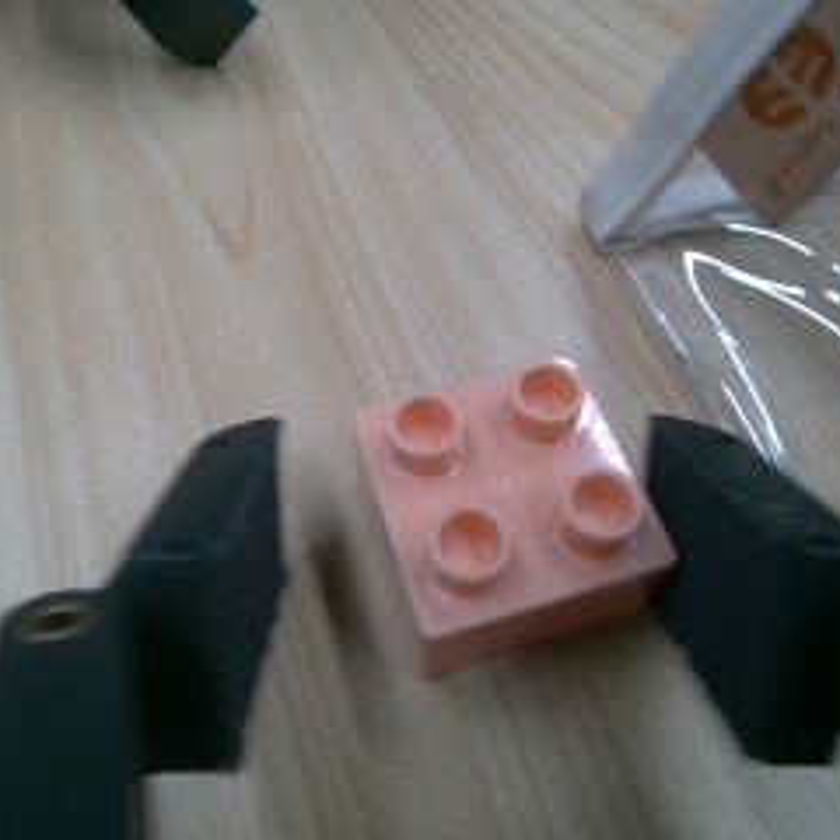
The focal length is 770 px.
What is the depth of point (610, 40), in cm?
17.9
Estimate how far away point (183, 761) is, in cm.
6.7
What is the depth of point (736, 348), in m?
0.126
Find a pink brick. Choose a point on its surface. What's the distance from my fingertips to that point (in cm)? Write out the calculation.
Where the fingertips would meet: at (458, 465), depth ≈ 11.2 cm
Pink brick: at (530, 565), depth ≈ 8.7 cm
Forward = object depth - fingertip depth = 8.7 - 11.2 = -2.5 cm
Right of the fingertips ≈ 0.6 cm
Down from the fingertips ≈ 1.0 cm
Straight-line distance = √(forward² + right² + down²) = √((-2.5)² + 0.6² + 1.0²) = 2.8 cm
